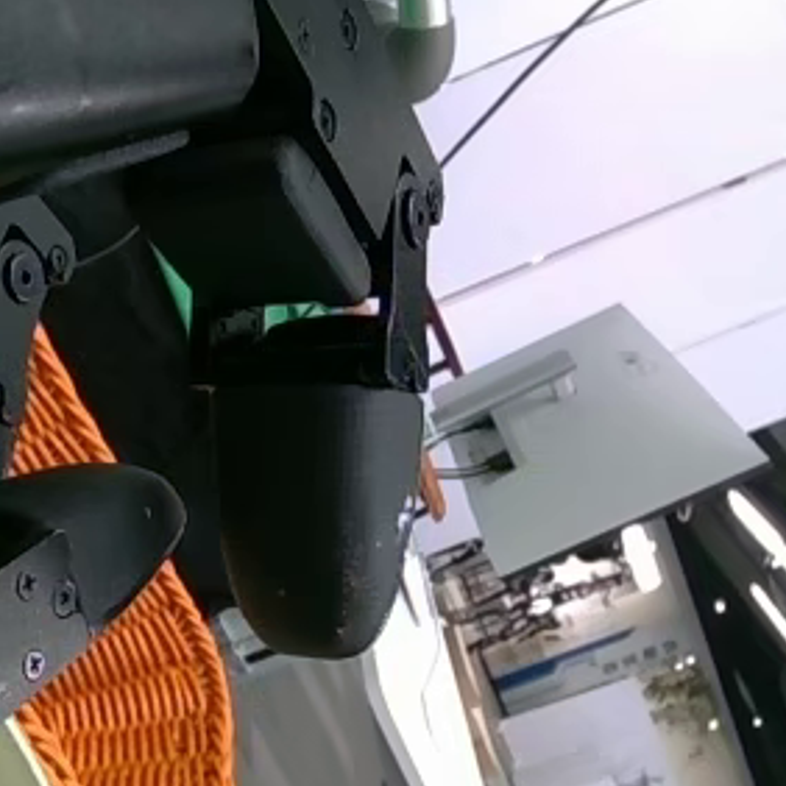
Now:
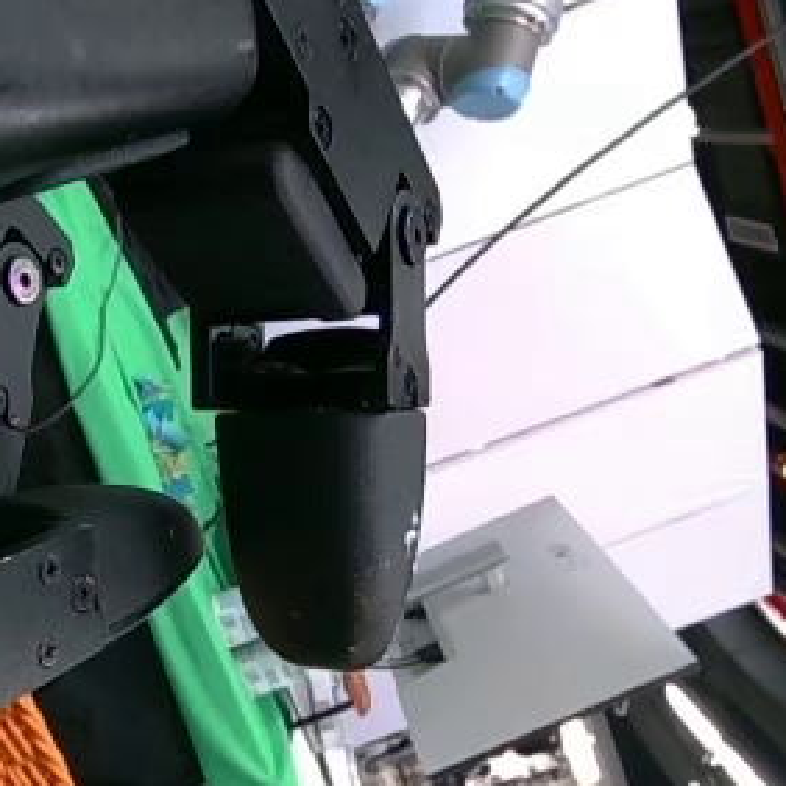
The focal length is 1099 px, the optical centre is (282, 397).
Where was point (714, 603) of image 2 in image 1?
[780, 408]
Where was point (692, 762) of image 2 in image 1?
[753, 565]
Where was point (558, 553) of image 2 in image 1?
[628, 360]
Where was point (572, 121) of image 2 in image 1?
out of view
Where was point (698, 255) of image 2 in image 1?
[771, 46]
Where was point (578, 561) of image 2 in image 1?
[648, 367]
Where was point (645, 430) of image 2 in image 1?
[715, 233]
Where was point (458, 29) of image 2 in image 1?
out of view
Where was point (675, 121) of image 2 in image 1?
out of view
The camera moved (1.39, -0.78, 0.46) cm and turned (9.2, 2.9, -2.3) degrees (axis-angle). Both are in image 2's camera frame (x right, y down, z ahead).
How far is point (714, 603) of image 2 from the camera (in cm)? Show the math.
Match in image 1: (780, 408)
Lens distortion: small
With the camera's turn undone = (780, 408) rotated by (-9.2, -2.9, 2.3) degrees = (717, 603)
Parallax in x = 717 - 714 = 3 px, too small to triangulate
Depth by eye ≈ 237.2 cm
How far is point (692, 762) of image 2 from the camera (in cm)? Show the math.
Match in image 1: (753, 565)
Lens distortion: small
With the camera's turn undone = (753, 565) rotated by (-9.2, -2.9, 2.3) degrees = (695, 765)
Parallax in x = 695 - 692 = 3 px, too small to triangulate
Depth by eye ≈ 499.5 cm
